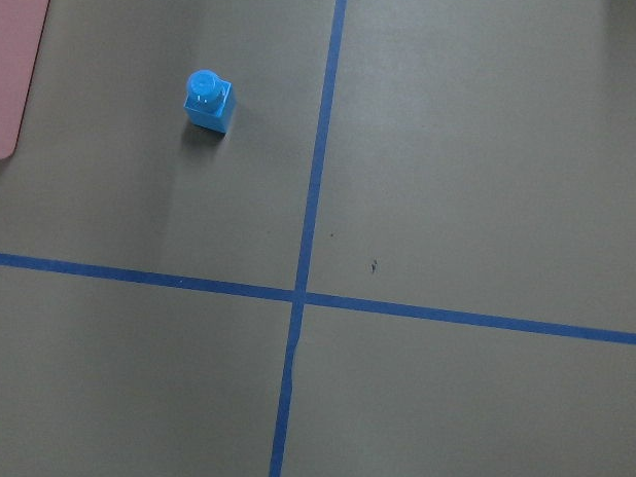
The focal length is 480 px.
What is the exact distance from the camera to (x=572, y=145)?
437 millimetres

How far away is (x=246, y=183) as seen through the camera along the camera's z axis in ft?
1.358

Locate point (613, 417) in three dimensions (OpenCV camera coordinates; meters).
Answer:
(0.255, 0.155, 0.410)

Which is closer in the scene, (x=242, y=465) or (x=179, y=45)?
(x=242, y=465)

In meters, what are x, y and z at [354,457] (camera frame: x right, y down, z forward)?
(0.030, 0.181, 0.392)

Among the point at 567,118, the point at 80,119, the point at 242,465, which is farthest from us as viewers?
the point at 567,118

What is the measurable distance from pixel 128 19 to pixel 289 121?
0.565ft

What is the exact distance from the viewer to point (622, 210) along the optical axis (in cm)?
43.2

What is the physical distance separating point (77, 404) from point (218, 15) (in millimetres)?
355

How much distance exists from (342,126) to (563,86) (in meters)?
0.212

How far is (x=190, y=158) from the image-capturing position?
41.4 centimetres

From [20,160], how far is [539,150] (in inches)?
18.00

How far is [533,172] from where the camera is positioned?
0.431m

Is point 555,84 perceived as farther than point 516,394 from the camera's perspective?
Yes

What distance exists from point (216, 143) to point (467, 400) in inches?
12.16

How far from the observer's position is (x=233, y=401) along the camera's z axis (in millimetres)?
391

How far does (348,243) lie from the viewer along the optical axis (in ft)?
1.355

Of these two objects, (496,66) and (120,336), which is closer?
(120,336)

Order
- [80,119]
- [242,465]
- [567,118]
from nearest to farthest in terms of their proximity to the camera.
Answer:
1. [242,465]
2. [80,119]
3. [567,118]

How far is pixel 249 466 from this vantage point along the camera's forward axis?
38.6cm

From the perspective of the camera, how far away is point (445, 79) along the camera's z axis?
1.432 feet

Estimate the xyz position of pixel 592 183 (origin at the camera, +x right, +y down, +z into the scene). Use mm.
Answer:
(250, -50, 434)

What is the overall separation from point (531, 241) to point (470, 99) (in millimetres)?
140
